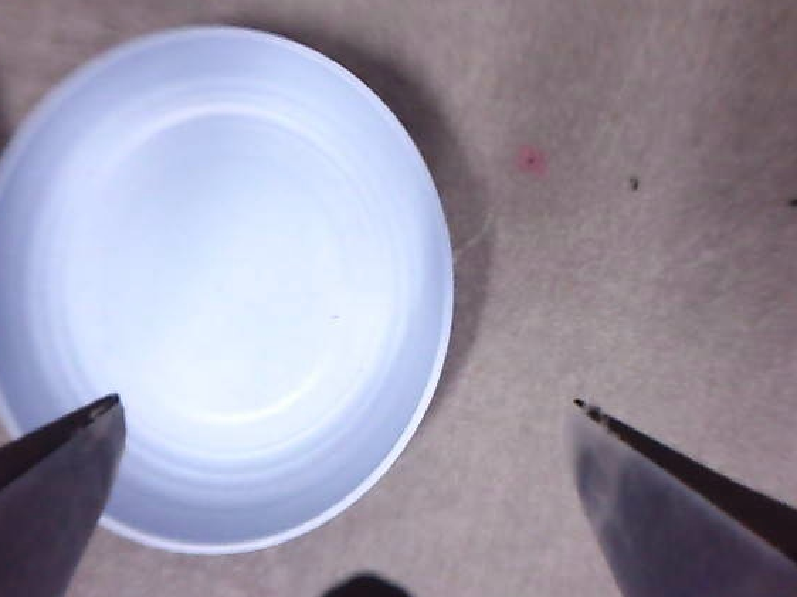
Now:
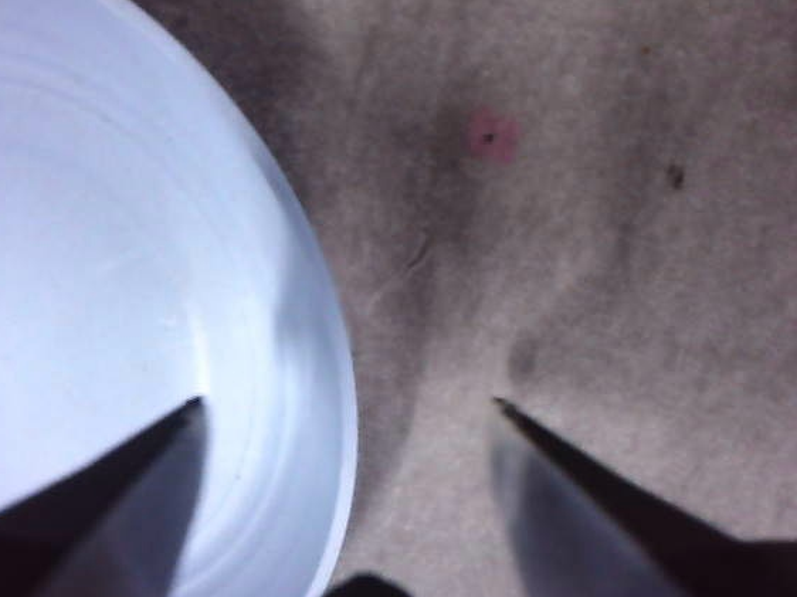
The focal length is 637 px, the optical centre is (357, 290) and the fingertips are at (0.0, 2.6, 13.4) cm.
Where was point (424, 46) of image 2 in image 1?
[497, 112]
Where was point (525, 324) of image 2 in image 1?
[549, 267]
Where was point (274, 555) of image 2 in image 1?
[379, 421]
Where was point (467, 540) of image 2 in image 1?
[509, 415]
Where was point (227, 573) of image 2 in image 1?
[345, 439]
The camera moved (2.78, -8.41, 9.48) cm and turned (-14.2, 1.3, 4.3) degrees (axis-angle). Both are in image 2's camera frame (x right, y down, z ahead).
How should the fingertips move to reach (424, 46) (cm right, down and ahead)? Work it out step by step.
Match in image 1: (497, 112)
Lens distortion: small
Corrected for the turn = (497, 112) rotated by (14.2, -1.3, -4.3) degrees = (475, -85)
Disparity in y = -85 - 46 = -131 px
Pixels from centre = -85 - 290 = -375 px
Depth = (focal length * move down - pixels from centre * move ahead) / disparity = (637 * (-8.41) - (-375) * 9.48) / (-131) = (-5357.17 - (-3555)) / (-131) = -1802.17 / (-131) = 13.8 cm
Right of the camera = (x - centre x) * depth / focal length = (424 - 357) * 13.8 / 637 = 1.5 cm
Down from the camera = (y - centre y) * depth / focal length = (46 - 290) * 13.8 / 637 = -5.3 cm
Offset = (right, down, depth) - fingertips = (1.5, -5.3, 13.8) - (0.0, 2.6, 13.4) = (1.5, -7.9, 0.4) cm
Is that point where the fingertips would close? no
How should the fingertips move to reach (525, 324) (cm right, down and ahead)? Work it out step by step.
Match in image 1: (549, 267)
Lens distortion: small
Corrected for the turn = (549, 267) rotated by (14.2, -1.3, -4.3) degrees = (533, 90)
Disparity in y = 90 - 324 = -234 px
Pixels from centre = 90 - 290 = -200 px
Depth = (focal length * move down - pixels from centre * move ahead) / disparity = (637 * (-8.41) - (-200) * 9.48) / (-234) = (-5357.17 - (-1896)) / (-234) = -3461.17 / (-234) = 14.8 cm
Right of the camera = (x - centre x) * depth / focal length = (525 - 357) * 14.8 / 637 = 3.9 cm
Down from the camera = (y - centre y) * depth / focal length = (324 - 290) * 14.8 / 637 = 0.8 cm
Offset = (right, down, depth) - fingertips = (3.9, 0.8, 14.8) - (0.0, 2.6, 13.4) = (3.9, -1.8, 1.4) cm
Is that point where the fingertips would close? no
